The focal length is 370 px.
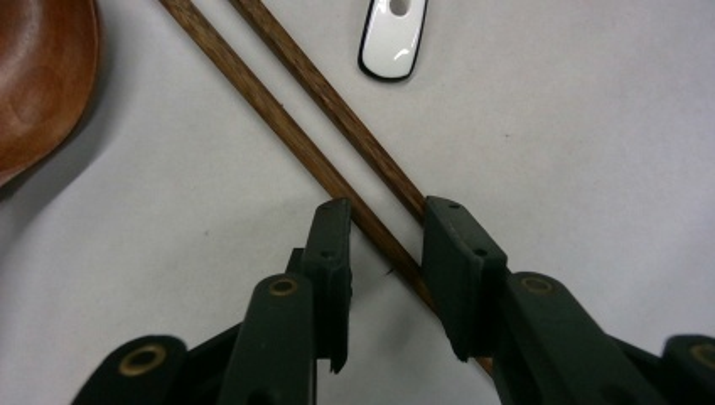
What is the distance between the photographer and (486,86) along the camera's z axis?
4.66 inches

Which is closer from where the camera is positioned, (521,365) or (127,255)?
(521,365)

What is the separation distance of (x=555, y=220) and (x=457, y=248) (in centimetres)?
6.3

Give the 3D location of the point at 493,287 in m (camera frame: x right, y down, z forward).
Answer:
(0.026, 0.016, 0.069)

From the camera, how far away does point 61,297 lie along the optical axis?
102mm

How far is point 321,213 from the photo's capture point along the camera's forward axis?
89mm

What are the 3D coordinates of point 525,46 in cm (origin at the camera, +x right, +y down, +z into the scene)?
(5.6, -5.2, 12.1)

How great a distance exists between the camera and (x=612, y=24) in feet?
0.408

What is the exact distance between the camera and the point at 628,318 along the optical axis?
4.68 inches

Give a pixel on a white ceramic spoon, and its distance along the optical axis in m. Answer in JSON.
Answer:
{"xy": [393, 39], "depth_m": 0.107}

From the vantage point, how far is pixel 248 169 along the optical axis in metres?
0.110

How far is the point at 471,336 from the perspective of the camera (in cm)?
7.1

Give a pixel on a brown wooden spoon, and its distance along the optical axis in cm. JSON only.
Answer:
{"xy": [37, 76], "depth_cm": 9.8}

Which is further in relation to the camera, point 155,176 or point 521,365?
point 155,176

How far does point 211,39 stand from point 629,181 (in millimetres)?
142

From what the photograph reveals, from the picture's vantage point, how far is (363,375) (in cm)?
10.9

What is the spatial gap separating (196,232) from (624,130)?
0.143 meters

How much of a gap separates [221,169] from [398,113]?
0.186 ft
